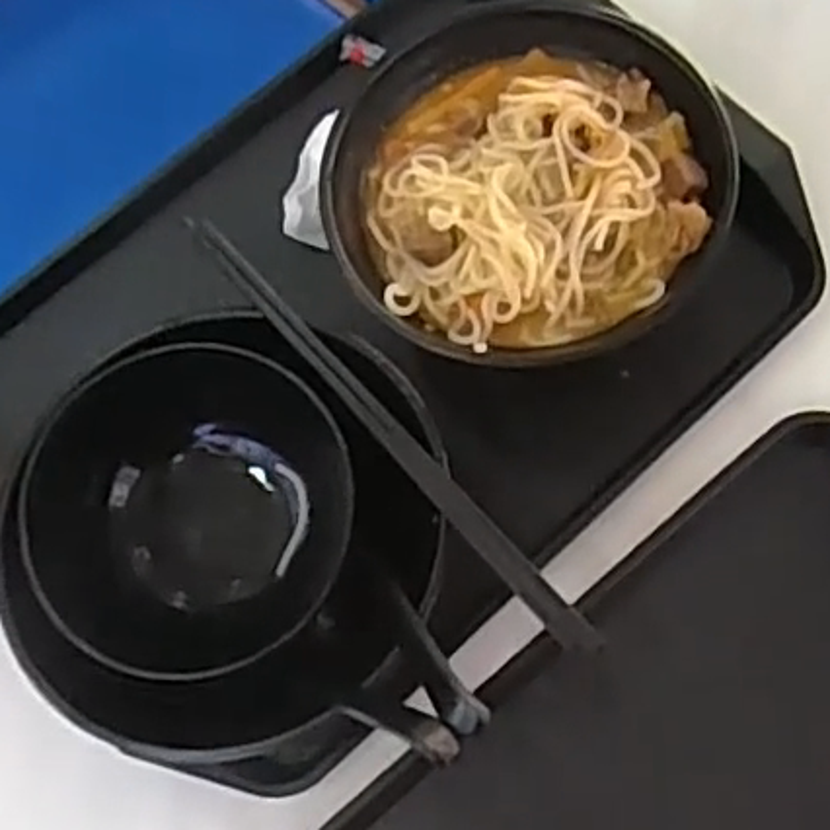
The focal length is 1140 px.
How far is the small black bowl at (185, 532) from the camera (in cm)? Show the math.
Edges: (185, 342), (185, 681)
Actual size ≈ 14.8 cm
Apparent size = 681 − 342 = 339 px
Depth = focal length × actual size / apparent size = 1140 × 14.8 / 339 = 49.8 cm
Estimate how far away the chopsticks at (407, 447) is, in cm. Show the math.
Edges: (185, 219), (591, 650)
Actual size ≈ 25.6 cm
Apparent size = √((591 − 185)² + (650 − 219)²) = 592 px
Depth = focal length × actual size / apparent size = 1140 × 25.6 / 592 = 49.3 cm
